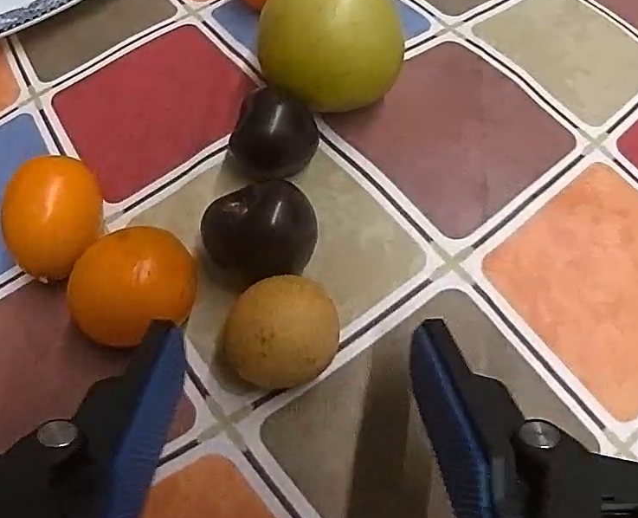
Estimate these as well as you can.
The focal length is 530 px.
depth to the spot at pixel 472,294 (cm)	14.7
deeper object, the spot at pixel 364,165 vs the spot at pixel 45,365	spot at pixel 364,165
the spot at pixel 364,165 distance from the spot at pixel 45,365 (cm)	11.6
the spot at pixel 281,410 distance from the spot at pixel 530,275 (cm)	8.0
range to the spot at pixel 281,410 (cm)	13.4
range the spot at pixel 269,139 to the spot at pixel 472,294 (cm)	7.3
